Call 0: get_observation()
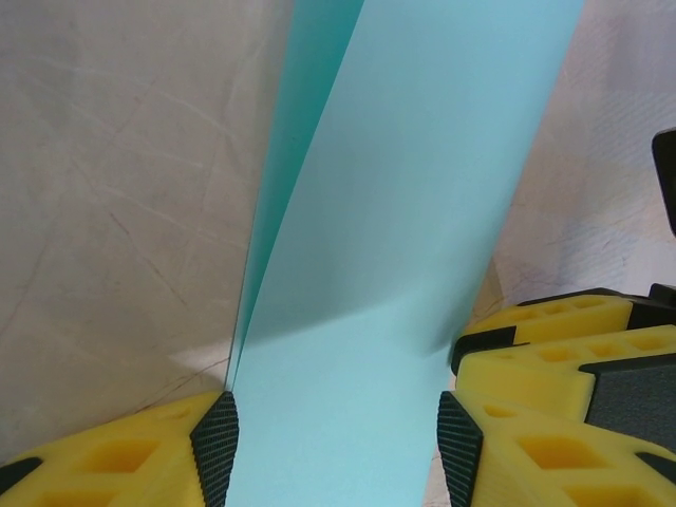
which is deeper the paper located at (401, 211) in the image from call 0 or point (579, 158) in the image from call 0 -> point (579, 158) in the image from call 0
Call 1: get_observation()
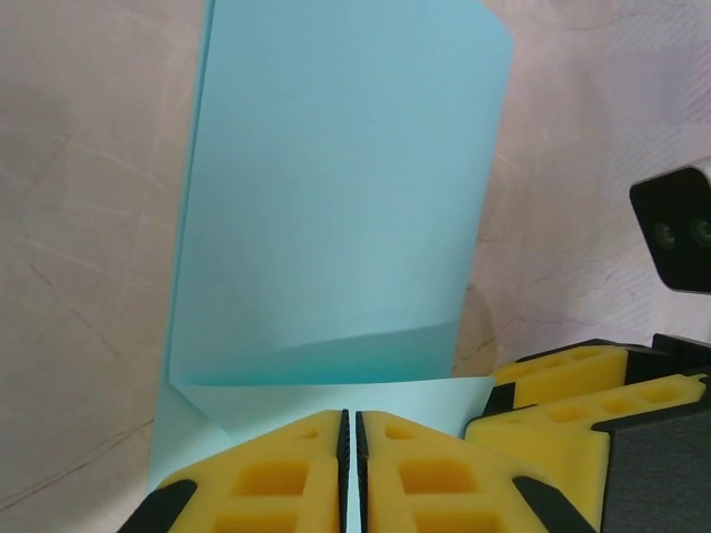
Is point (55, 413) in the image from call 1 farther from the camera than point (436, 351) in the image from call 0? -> nope
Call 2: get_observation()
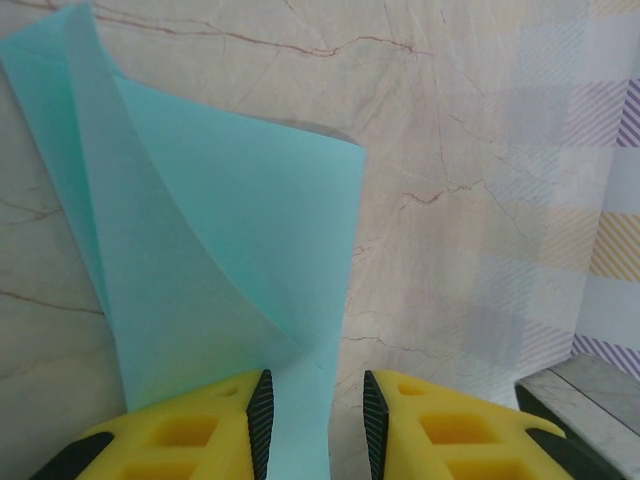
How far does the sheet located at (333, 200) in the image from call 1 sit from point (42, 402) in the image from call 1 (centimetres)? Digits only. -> 7.1
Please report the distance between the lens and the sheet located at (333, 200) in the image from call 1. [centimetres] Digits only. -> 10.7
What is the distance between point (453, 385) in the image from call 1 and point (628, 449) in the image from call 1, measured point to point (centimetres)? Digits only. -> 4.5
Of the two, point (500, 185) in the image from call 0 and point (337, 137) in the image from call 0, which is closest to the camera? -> point (337, 137) in the image from call 0
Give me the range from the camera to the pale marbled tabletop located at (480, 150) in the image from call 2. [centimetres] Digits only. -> 17.3
